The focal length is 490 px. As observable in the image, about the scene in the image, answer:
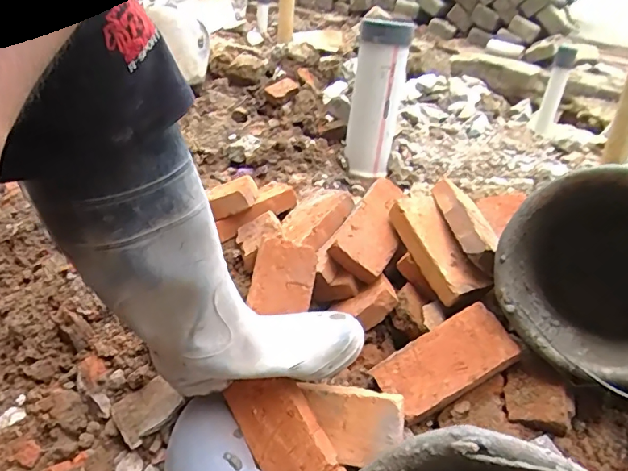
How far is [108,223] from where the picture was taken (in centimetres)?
46.2

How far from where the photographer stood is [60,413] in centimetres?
73.6

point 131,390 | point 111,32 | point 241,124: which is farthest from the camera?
point 241,124

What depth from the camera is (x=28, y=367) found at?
78.5 centimetres

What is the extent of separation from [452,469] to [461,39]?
71.84 inches

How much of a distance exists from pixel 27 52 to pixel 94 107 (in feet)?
0.442

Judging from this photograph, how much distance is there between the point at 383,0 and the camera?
2.154 m

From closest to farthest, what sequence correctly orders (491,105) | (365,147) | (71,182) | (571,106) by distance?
(71,182), (365,147), (491,105), (571,106)

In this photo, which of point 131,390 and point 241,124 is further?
point 241,124

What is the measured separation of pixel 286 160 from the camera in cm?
114.1

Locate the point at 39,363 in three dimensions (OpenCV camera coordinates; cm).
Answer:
(-44.4, 20.7, 78.4)

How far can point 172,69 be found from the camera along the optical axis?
0.411m

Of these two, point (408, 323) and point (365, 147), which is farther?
point (365, 147)

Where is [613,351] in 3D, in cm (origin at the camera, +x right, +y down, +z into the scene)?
(38.5, 14.9, 62.4)

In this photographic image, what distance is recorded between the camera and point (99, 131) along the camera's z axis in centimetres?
41.2

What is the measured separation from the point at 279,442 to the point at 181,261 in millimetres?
281

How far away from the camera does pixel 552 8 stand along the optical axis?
176.1cm

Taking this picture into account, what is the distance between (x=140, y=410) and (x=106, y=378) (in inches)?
3.44

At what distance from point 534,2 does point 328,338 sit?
1.683m

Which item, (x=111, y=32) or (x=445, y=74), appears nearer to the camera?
(x=111, y=32)

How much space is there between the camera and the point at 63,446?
0.712m

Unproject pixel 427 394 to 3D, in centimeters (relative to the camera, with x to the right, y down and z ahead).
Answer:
(15.4, 21.6, 65.9)

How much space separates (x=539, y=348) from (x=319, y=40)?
1.835 metres
